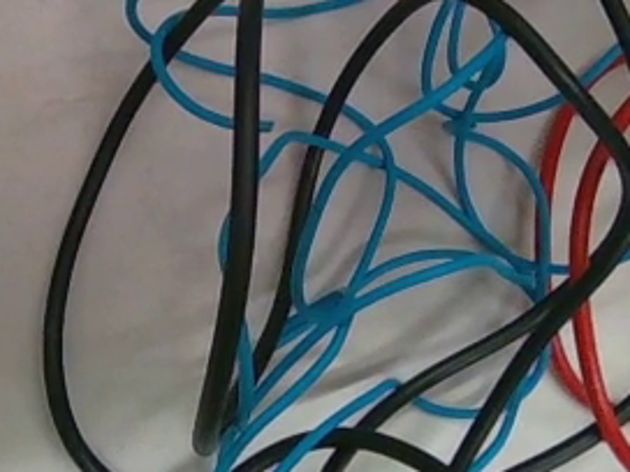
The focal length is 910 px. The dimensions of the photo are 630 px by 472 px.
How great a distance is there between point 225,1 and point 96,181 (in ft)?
0.137

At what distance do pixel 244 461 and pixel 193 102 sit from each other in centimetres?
6.3

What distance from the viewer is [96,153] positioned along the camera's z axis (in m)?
0.155

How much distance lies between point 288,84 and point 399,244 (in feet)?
0.122

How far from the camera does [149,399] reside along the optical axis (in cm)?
15.7

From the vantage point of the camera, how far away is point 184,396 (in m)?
0.159

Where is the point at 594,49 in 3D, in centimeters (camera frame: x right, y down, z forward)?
(6.1, -4.1, 20.0)

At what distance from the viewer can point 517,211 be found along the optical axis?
0.620 feet

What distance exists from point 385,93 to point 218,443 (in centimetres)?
7.4

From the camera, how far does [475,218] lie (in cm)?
18.3

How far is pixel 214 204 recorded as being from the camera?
0.536 ft

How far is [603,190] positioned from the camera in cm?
19.8

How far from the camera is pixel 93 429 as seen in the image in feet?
0.501

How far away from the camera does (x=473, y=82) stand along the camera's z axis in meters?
0.185

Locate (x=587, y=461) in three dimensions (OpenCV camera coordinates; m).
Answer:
(0.054, 0.044, 0.191)

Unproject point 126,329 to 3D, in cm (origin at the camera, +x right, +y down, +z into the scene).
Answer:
(-3.2, 1.6, 15.6)
